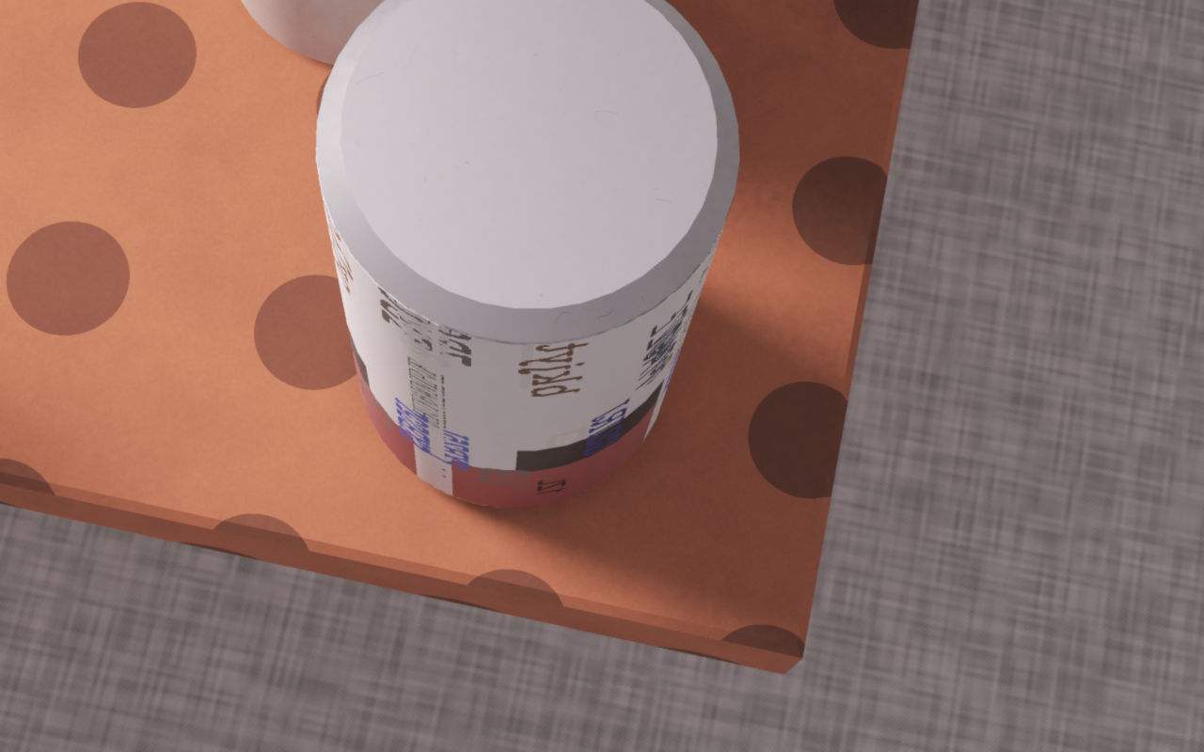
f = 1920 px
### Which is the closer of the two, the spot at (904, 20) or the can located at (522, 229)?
The can located at (522, 229) is nearer the lens.

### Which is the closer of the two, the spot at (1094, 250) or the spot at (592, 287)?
The nearer one is the spot at (592, 287).

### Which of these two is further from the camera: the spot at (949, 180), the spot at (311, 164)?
The spot at (949, 180) is the more distant one.

